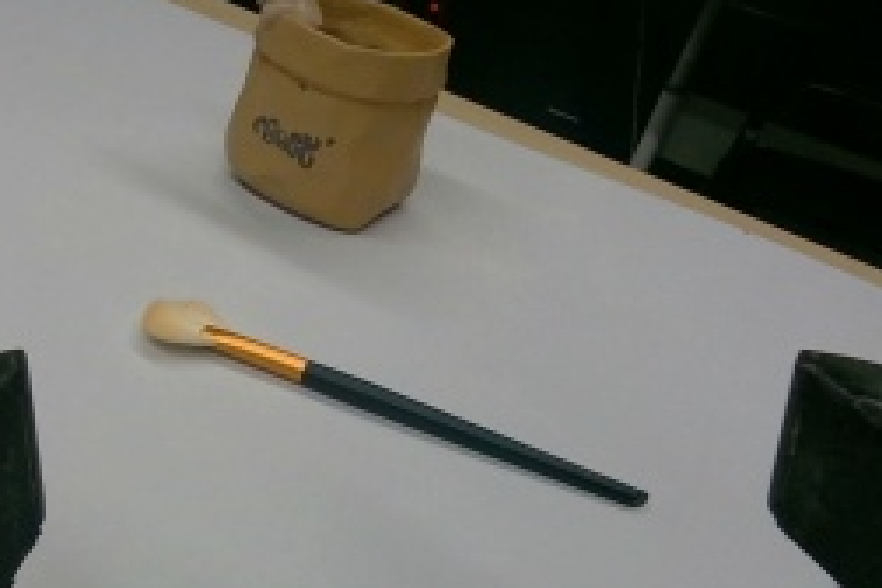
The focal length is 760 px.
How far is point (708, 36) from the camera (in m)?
1.422
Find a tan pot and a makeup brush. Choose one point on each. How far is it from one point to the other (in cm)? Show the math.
Tan pot: at (327, 127), depth ≈ 29.4 cm
Makeup brush: at (183, 323), depth ≈ 23.9 cm
Offset across the image ≈ 8.8 cm
Depth offset = 29.4 - 23.9 = 5.5 cm
Total distance = √(offset across the image² + depth offset²) = √(8.8² + 5.5²) = 10.4 cm
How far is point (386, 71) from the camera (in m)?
0.278
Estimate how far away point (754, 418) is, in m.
0.271
